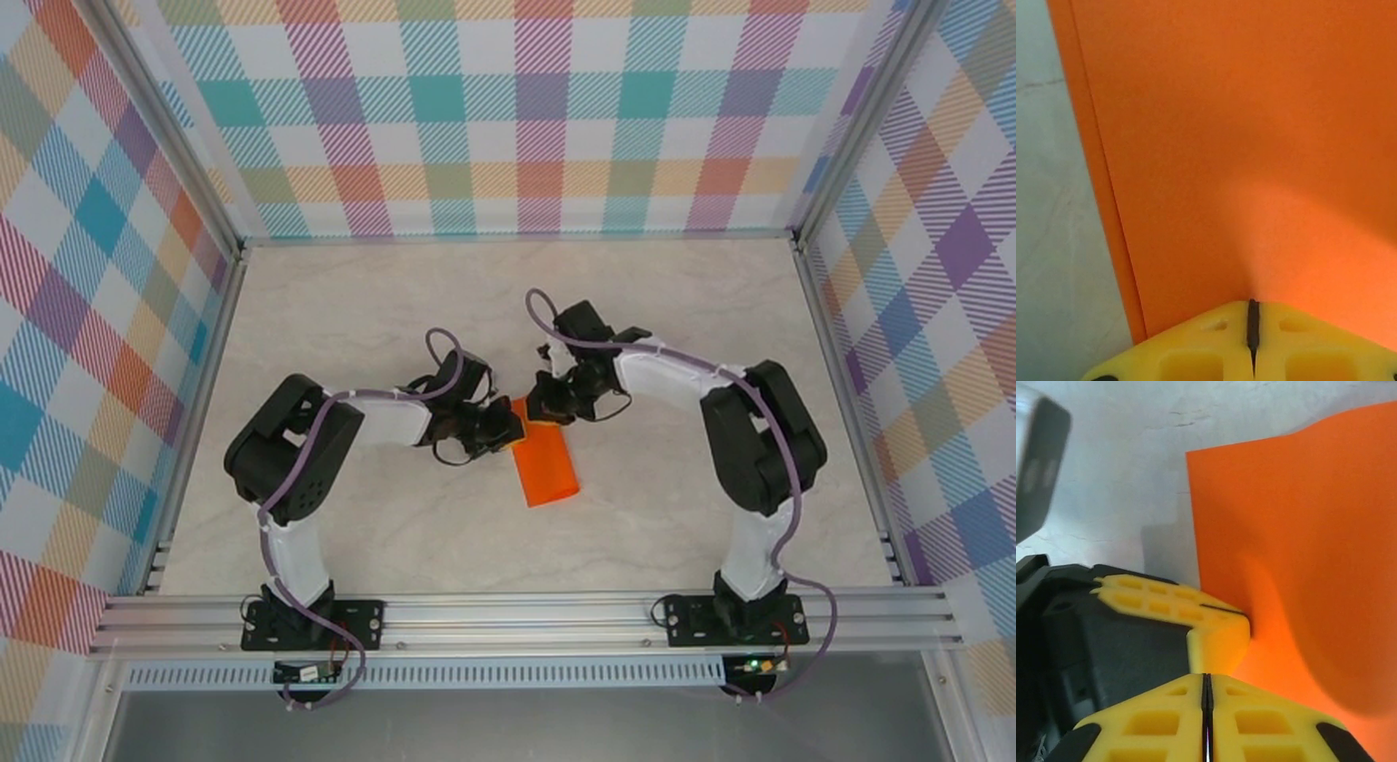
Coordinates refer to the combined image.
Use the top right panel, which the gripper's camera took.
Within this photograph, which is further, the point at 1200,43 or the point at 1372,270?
the point at 1372,270

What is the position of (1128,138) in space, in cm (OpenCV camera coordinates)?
(-1.1, -0.7, 6.3)

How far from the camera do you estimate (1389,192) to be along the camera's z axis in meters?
0.11

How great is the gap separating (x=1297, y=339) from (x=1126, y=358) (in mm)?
28

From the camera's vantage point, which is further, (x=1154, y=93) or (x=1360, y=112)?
(x=1360, y=112)

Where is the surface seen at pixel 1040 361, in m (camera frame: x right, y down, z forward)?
(-0.024, 0.024, 0.066)

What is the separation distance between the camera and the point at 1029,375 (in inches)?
2.60

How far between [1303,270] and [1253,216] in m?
0.02

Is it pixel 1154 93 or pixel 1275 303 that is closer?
pixel 1154 93

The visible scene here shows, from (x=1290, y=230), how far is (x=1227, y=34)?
0.04 m

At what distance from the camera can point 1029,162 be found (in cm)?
5.5

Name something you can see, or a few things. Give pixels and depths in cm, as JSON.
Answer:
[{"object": "orange sheet", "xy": [1300, 116], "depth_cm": 8.2}]

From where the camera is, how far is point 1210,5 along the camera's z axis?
0.06 m

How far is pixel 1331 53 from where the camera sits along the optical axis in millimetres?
80

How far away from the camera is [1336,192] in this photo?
0.315 feet

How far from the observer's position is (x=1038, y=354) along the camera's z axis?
0.07 meters

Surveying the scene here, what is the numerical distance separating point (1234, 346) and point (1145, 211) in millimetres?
26

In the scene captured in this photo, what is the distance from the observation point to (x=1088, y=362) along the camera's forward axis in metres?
0.07
